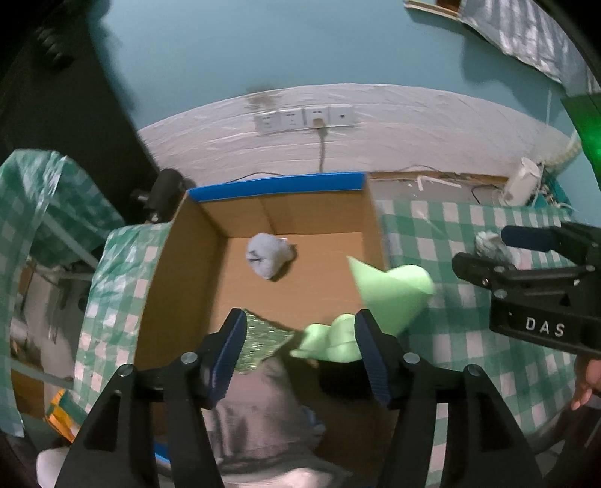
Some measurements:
1. Point [374, 220] is how far from the camera?
8.1 inches
2. I want to know how far point [203, 369] is from the camera.
2.8 inches
3. Which is the more distant of point [190, 117] and point [251, 263]?
Point [190, 117]
4. how far away is point [459, 99] from the camera in this shot
21.1 inches
5. Camera-to-point [201, 70] range?
20.4 inches
6. Is the gap between the camera and point [321, 115] smaller than 40 inches? (yes/no)
Yes
7. In three-dimensional space, how far apart are point [201, 70] and point [203, 369]?
32.3 inches
